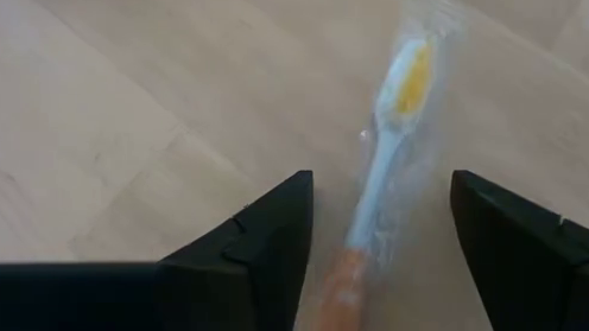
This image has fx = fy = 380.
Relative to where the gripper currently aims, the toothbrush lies 0.7 cm to the right and 1.8 cm up.
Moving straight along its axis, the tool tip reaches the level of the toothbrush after 1.9 cm.
